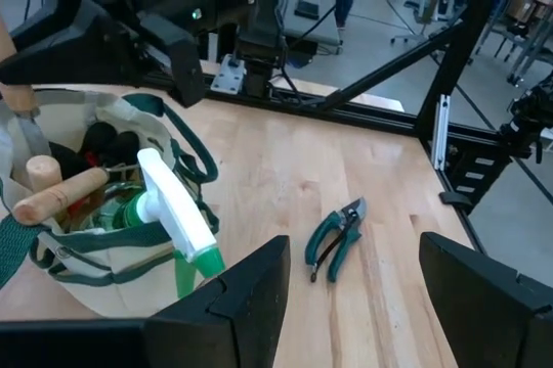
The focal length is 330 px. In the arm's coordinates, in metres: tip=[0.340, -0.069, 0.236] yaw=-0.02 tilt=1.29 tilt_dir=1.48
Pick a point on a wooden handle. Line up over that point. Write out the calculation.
Wooden handle: at (47, 202)
Where the gripper would land: below the image
Error right in the image ≈ -0.165 m
Error up in the image ≈ 0.082 m
Image right, in the arm's axes = (cos(yaw), sin(yaw)) = (cos(-0.02), sin(-0.02)) = (1.000, -0.020)
Image up, in the arm's axes = (-sin(yaw), cos(yaw)) = (0.020, 1.000)
Move = error right * image right + error up * image up = -0.165 * (1.000, -0.020) + 0.082 * (0.020, 1.000) = (-0.163, 0.085) m
Goal = tip + move = (0.340, -0.069) + (-0.163, 0.085) = (0.177, 0.016) m
Distance to move = sqrt((-0.163)^2 + 0.085^2) = 0.184 m
Lined up before the move (within 0.02 m)? 0.184 >= 0.02, so no
